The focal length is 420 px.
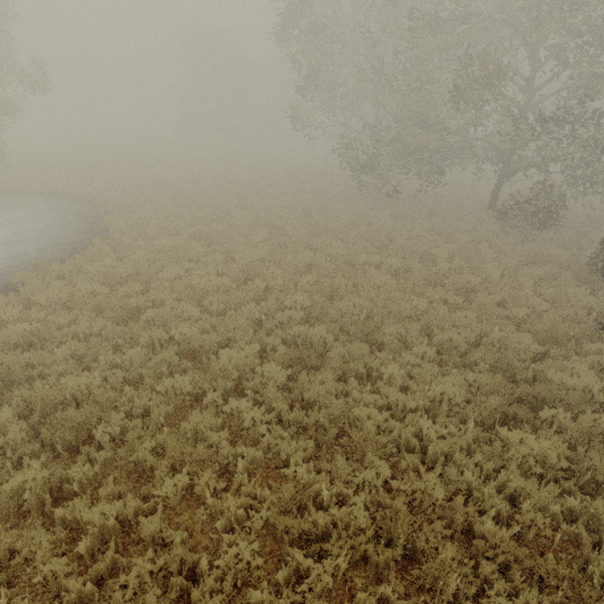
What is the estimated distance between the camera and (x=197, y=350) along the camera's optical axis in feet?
27.9

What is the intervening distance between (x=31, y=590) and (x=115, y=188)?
21051 millimetres

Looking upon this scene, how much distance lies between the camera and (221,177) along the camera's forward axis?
2826 centimetres

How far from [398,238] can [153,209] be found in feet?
35.0

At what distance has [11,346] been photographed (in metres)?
8.07

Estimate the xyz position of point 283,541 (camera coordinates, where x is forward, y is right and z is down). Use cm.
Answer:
(505, -23, 287)

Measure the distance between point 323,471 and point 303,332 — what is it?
3689 millimetres

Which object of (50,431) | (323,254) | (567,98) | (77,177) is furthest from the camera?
(77,177)

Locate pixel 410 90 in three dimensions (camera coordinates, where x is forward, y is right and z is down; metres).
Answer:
(22.10, 5.48, -10.81)

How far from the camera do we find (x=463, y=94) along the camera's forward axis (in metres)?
18.5

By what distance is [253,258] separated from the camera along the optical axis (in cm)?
1479

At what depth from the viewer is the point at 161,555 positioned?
467 cm

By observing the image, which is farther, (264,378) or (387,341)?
(387,341)

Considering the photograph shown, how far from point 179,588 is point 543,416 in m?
6.24

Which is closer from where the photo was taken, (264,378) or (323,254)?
(264,378)

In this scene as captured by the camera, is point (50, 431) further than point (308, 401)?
No

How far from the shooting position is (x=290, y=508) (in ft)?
17.6

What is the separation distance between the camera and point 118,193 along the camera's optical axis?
21191mm

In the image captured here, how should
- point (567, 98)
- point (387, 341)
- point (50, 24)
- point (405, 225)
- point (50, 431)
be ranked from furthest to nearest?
point (50, 24)
point (567, 98)
point (405, 225)
point (387, 341)
point (50, 431)

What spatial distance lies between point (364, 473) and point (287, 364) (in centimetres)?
296

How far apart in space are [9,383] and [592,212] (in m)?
29.6
